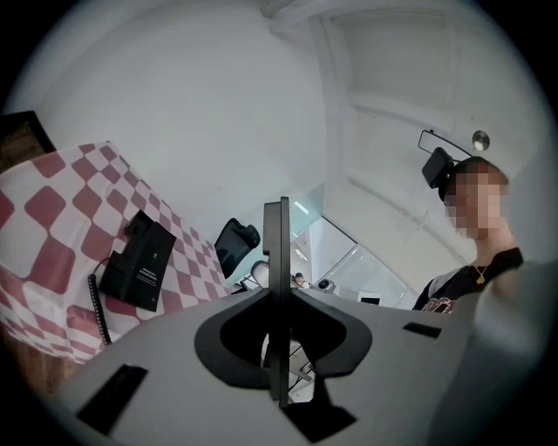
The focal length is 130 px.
Question: Assess if the spot at x=234, y=196 is at a larger distance from the camera than the spot at x=243, y=148.
Answer: yes

Question: Assess if the spot at x=239, y=270 is at a larger distance from the camera than the spot at x=173, y=171.
Answer: yes

Question: Assess if the spot at x=364, y=135 is at a larger distance from the camera than the spot at x=296, y=292.
Answer: yes

Question: how far away is the spot at x=261, y=177 from the camera in this shot
Report lengths in feet. Roughly is fine.
Answer: 5 ft

